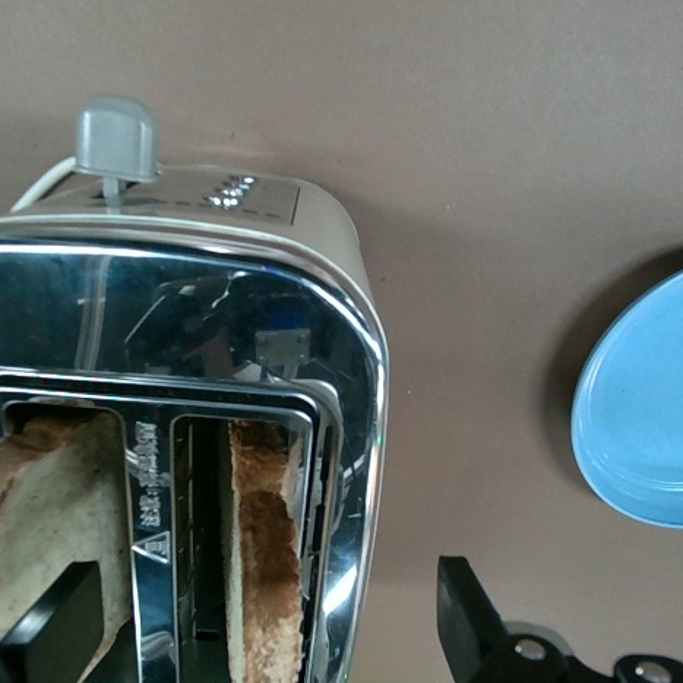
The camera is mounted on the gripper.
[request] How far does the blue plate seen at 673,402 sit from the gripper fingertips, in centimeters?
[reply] 32.7cm.
